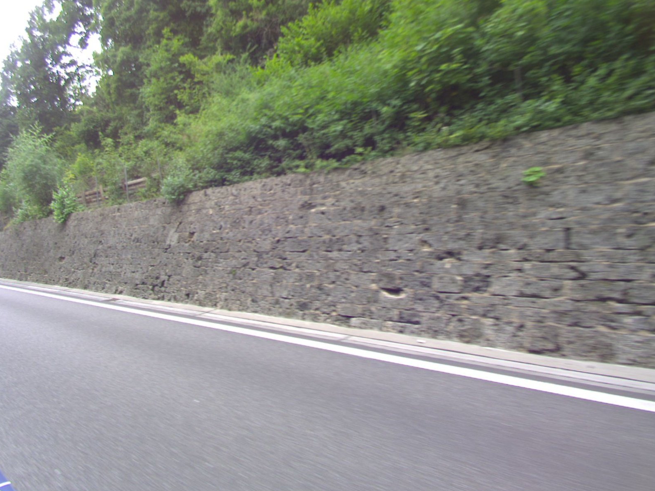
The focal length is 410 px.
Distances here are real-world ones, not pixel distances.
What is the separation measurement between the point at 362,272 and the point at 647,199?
157 inches

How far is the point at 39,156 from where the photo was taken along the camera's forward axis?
1903 cm

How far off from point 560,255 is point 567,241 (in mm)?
222

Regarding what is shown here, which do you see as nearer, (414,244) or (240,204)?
(414,244)

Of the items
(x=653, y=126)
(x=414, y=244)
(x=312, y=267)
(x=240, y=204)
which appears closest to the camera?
(x=653, y=126)

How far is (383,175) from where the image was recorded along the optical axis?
7.65m

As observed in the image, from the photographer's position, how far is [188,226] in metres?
11.2

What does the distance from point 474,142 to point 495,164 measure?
0.51m

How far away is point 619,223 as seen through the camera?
5427 millimetres

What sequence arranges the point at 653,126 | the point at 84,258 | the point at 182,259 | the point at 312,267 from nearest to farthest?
the point at 653,126
the point at 312,267
the point at 182,259
the point at 84,258

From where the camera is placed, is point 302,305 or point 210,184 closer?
point 302,305

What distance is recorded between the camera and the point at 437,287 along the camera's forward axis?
6530mm

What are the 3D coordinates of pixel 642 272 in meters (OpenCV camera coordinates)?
(3.68, 0.31, 5.14)

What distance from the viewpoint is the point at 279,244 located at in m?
8.84

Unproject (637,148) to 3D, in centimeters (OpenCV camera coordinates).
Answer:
(386, -119, 548)

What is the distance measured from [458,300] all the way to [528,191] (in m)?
1.81

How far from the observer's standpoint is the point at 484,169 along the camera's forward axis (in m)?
6.58

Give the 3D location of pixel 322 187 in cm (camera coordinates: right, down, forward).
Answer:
(-11, -117, 850)

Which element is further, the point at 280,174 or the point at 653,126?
the point at 280,174

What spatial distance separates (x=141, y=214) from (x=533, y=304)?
11.5 metres

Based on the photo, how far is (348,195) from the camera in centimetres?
799

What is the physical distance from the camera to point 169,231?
11664 mm

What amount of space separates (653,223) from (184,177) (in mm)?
10200
